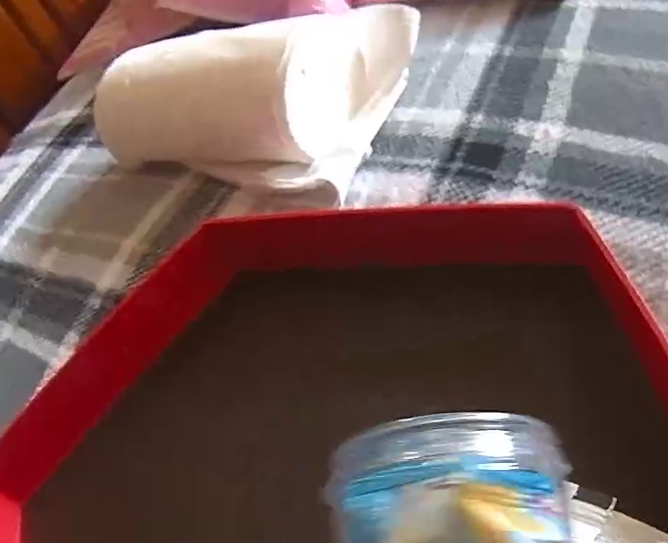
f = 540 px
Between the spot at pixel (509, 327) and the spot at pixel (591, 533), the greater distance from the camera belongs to the spot at pixel (509, 327).
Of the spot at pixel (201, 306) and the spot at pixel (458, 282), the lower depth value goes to the spot at pixel (458, 282).
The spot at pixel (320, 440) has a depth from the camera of 8 in.
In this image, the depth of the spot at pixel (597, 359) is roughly 7 in.
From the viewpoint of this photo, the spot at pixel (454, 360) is 8 in away.
